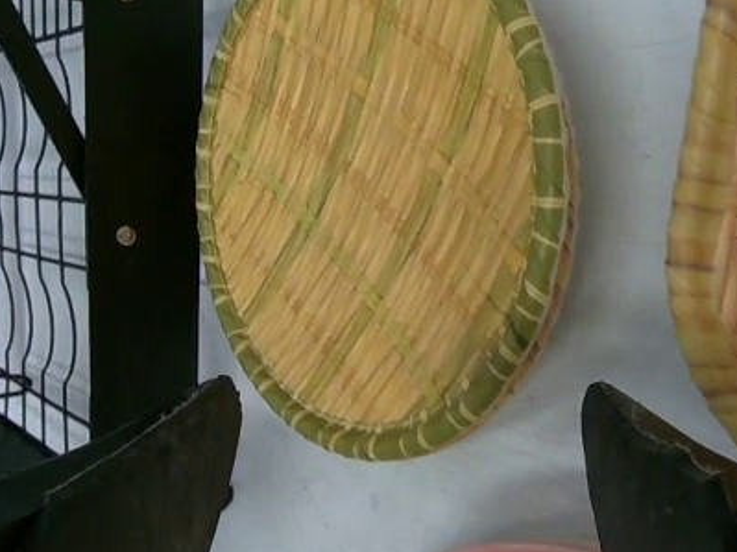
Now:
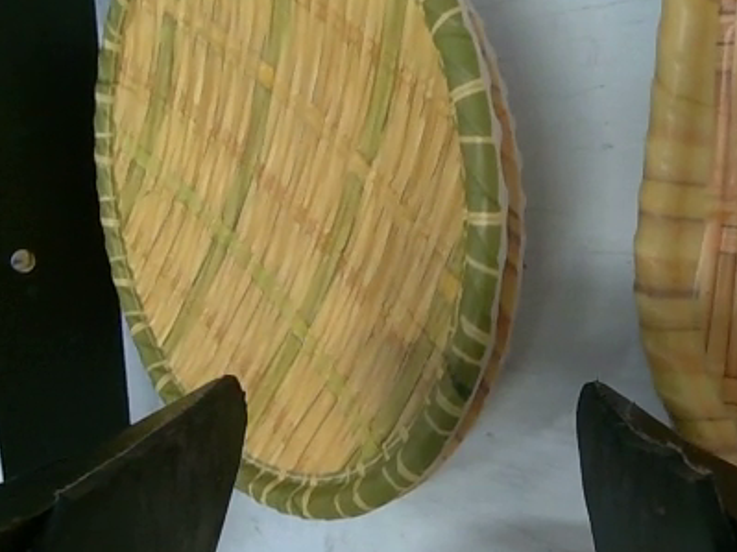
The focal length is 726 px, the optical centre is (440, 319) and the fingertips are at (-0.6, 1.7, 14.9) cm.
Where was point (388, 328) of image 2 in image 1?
[455, 298]
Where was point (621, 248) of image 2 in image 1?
[653, 238]
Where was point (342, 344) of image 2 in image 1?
[412, 312]
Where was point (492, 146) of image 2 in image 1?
[560, 146]
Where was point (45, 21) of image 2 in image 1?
[163, 32]
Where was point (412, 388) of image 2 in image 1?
[475, 345]
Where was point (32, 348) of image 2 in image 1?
[126, 312]
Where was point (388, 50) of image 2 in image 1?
[475, 70]
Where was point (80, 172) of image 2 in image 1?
[181, 163]
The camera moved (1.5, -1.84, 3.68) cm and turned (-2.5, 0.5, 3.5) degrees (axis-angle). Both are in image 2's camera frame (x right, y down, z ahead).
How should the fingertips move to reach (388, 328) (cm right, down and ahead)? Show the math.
Match in image 1: (455, 298)
Lens distortion: small
Without the rotation = (455, 298) rotated by (2.5, -0.5, -3.5) degrees = (446, 266)
Shift in y = 266 - 328 = -62 px
Pixels from centre = 266 - 319 = -53 px
Depth = (focal length · move down - pixels from centre · move ahead) / shift = (726 · (-1.84) - (-53) · 3.68) / (-62) = (-1335.84 - (-195.04)) / (-62) = -1140.8 / (-62) = 18.4 cm
Right of the camera = (x - centre x) · depth / focal length = (388 - 440) · 18.4 / 726 = -1.3 cm
Down from the camera = (y - centre y) · depth / focal length = (328 - 319) · 18.4 / 726 = 0.2 cm
Offset = (right, down, depth) - fingertips = (-1.3, 0.2, 18.4) - (-0.6, 1.7, 14.9) = (-0.7, -1.5, 3.5) cm
Between the fingers? no
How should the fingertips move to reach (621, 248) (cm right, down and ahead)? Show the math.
Match in image 1: (653, 238)
Lens distortion: small
Without the rotation = (653, 238) rotated by (2.5, -0.5, -3.5) degrees = (641, 193)
Shift in y = 193 - 248 = -55 px
Pixels from centre = 193 - 319 = -126 px
Depth = (focal length · move down - pixels from centre · move ahead) / shift = (726 · (-1.84) - (-126) · 3.68) / (-55) = (-1335.84 - (-463.68)) / (-55) = -872.16 / (-55) = 15.9 cm
Right of the camera = (x - centre x) · depth / focal length = (621 - 440) · 15.9 / 726 = 4.0 cm
Down from the camera = (y - centre y) · depth / focal length = (248 - 319) · 15.9 / 726 = -1.6 cm
Offset = (right, down, depth) - fingertips = (4.0, -1.6, 15.9) - (-0.6, 1.7, 14.9) = (4.6, -3.3, 1.0) cm
Between the fingers? no
